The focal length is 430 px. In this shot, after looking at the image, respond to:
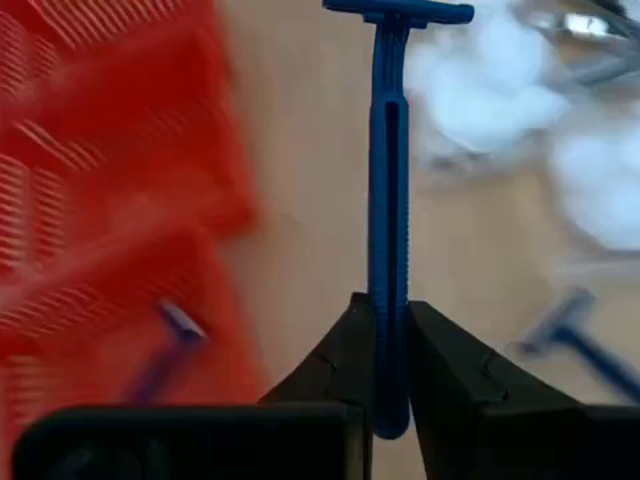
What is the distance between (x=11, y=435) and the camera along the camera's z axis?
0.741 ft

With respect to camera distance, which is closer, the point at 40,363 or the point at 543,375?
the point at 543,375

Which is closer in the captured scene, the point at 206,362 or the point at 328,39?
the point at 206,362

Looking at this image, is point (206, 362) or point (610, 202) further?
point (206, 362)

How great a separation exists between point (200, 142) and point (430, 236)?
0.162 meters

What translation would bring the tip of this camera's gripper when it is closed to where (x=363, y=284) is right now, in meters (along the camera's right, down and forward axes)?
(0.007, 0.005, 0.128)

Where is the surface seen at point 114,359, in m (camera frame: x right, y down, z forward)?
(-0.120, 0.070, 0.258)

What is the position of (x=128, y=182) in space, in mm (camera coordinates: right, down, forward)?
(-127, -39, 295)

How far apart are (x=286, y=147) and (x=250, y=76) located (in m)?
0.063

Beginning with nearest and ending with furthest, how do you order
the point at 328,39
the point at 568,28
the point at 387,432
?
the point at 387,432
the point at 568,28
the point at 328,39

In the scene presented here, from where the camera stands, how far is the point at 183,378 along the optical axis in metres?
0.244

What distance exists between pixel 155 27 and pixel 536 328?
12.94 inches

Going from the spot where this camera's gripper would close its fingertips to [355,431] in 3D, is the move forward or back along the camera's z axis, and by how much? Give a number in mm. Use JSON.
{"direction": "back", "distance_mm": 68}

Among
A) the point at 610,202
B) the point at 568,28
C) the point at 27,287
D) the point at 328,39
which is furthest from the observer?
the point at 328,39

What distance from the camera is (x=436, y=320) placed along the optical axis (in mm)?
90

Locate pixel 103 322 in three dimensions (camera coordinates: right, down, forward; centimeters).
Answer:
(-12.4, 4.7, 25.4)

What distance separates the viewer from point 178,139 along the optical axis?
29.4cm

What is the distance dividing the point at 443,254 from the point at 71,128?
238mm

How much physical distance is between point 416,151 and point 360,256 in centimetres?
6.7

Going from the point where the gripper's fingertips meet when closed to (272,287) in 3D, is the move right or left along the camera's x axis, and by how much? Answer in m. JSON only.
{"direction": "left", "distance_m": 0.043}

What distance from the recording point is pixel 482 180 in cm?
23.4

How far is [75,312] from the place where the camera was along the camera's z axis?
0.240m

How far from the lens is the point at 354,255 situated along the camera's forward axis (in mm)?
243

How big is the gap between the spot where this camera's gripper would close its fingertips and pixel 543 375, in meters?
0.137

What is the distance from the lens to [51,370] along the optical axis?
10.03 inches

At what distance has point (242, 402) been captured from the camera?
230 mm

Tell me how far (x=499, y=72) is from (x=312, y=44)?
129 millimetres
